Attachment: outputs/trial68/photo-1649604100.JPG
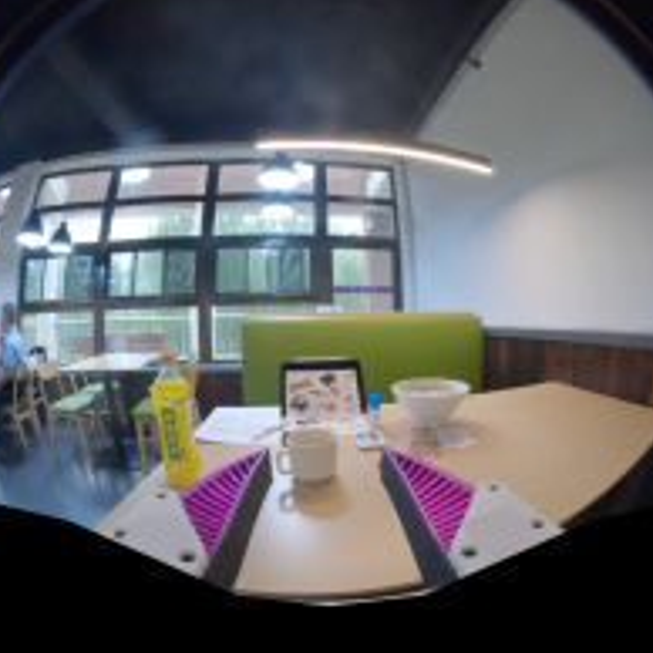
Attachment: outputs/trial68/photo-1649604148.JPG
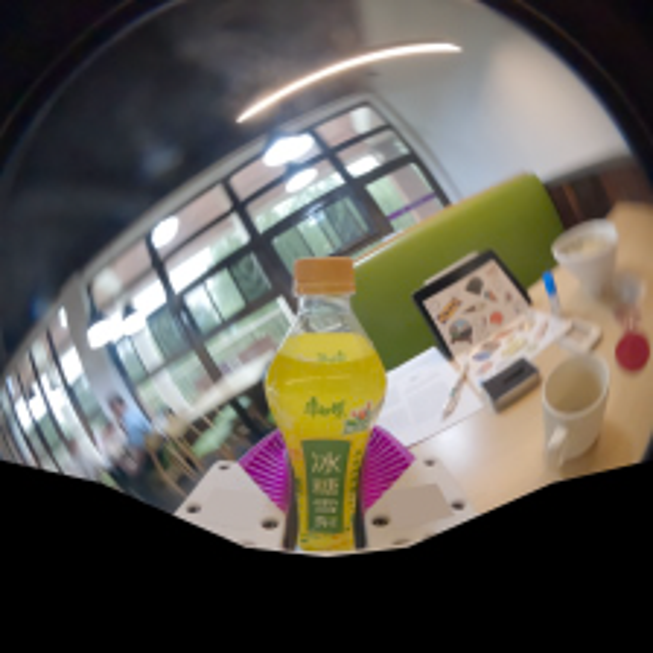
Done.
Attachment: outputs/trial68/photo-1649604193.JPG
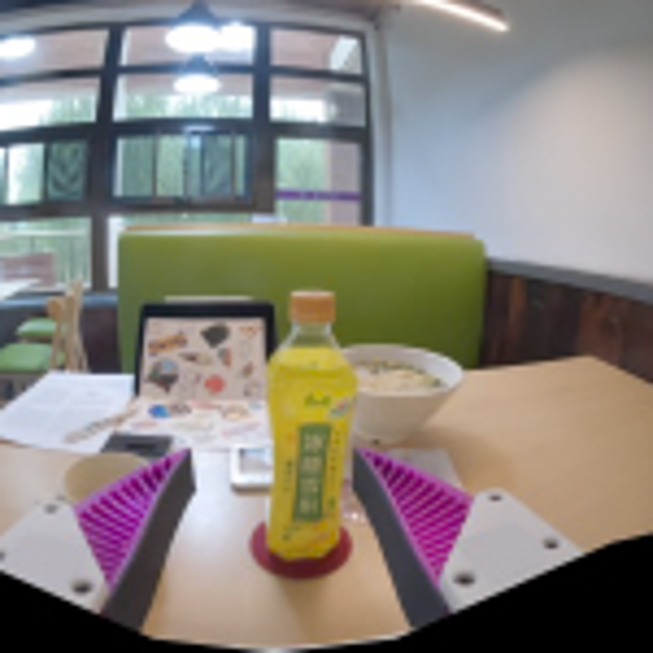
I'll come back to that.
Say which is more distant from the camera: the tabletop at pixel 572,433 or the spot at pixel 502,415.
spot at pixel 502,415

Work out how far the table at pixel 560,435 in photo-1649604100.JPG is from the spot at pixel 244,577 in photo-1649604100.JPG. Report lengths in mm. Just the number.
690

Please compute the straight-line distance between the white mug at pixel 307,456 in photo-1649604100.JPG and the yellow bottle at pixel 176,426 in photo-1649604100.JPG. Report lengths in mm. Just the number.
223

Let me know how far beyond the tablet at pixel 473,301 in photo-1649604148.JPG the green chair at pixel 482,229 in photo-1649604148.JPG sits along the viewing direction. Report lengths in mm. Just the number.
440

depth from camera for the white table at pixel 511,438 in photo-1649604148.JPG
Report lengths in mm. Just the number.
217

